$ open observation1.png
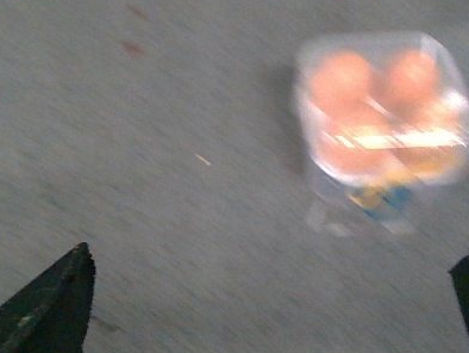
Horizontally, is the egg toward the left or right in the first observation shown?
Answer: right
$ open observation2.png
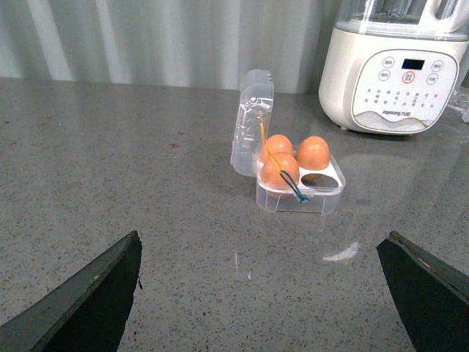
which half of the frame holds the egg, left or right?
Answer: right
